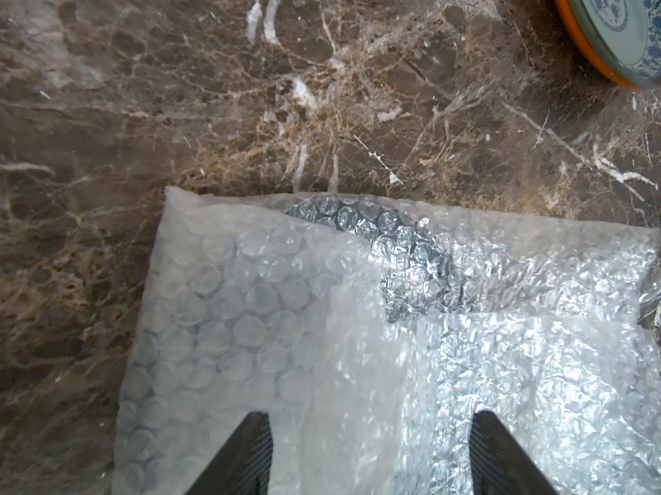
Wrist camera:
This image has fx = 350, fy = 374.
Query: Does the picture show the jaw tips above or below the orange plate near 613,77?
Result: The jaw tips appear below the orange plate near 613,77 in the picture.
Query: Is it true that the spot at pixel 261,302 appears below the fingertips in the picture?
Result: No.
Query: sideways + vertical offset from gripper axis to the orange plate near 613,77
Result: The alignment correction needed for the orange plate near 613,77 in the gripper frame is 0.174m to the right and 0.067m up.
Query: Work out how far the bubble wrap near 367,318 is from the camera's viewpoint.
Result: About 0.128m.
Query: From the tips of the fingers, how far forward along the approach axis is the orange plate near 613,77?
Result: Close to 0.207m.
